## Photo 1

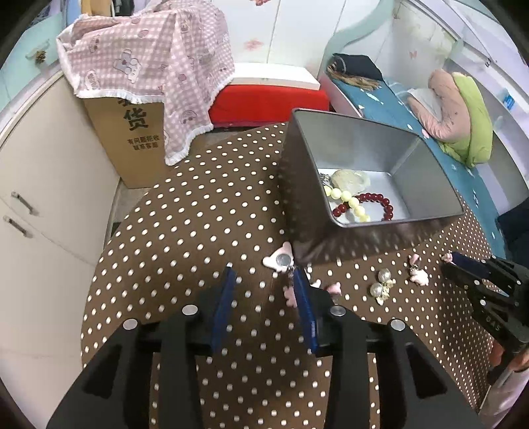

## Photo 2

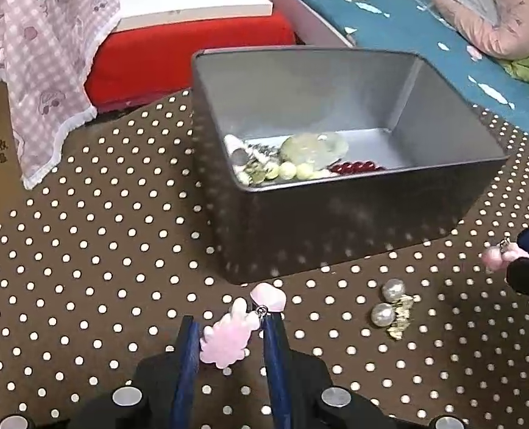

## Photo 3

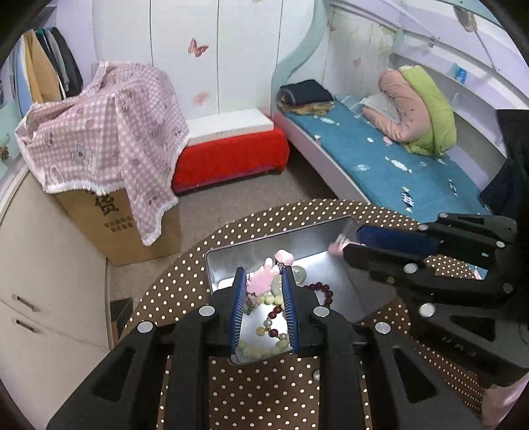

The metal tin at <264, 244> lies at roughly 18 cm from the camera.
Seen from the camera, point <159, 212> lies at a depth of 70 cm.
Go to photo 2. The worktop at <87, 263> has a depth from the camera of 17 cm.
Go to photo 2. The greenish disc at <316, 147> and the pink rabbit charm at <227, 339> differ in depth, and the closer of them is the pink rabbit charm.
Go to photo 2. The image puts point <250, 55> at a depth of 18 cm.
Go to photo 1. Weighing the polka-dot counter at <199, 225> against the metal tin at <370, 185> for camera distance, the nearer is the polka-dot counter.
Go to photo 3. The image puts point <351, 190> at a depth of 84 cm.
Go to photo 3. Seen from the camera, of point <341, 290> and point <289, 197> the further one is point <289, 197>.
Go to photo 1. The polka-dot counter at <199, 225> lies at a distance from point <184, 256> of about 3 cm.
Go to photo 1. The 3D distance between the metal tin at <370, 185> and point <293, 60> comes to 141 cm.
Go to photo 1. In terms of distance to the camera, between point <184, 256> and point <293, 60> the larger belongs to point <293, 60>.
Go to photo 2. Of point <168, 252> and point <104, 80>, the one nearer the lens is point <168, 252>.
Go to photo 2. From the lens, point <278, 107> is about 22 cm away.
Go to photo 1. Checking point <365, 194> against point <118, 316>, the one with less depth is point <118, 316>.
